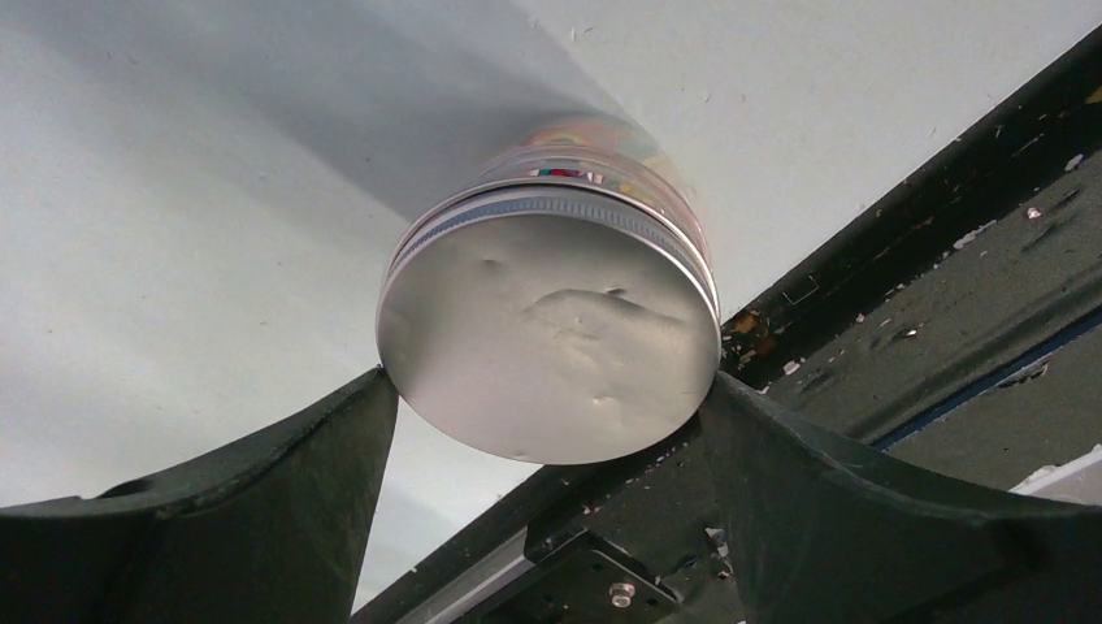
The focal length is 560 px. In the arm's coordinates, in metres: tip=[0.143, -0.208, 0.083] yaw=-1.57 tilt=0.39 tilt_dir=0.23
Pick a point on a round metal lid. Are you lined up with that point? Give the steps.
Round metal lid: pixel (549, 324)
Going straight down, the gripper lands at: (545, 379)
Error right in the image ~ 0.002 m
Error up in the image ~ 0.025 m
Image right, in the arm's axes = (cos(yaw), sin(yaw)) = (cos(-1.57), sin(-1.57)) = (0.001, -1.000)
Image up, in the arm's axes = (-sin(yaw), cos(yaw)) = (1.000, 0.001)
Move = error right * image right + error up * image up = 0.002 * (0.001, -1.000) + 0.025 * (1.000, 0.001) = (0.025, -0.002) m
New position = tip + move = (0.143, -0.208) + (0.025, -0.002) = (0.168, -0.210) m
Distance to move = sqrt(0.025**2 + (-0.002)**2) = 0.025 m
Lined up (within 0.02 m)? 0.025 >= 0.02, so no
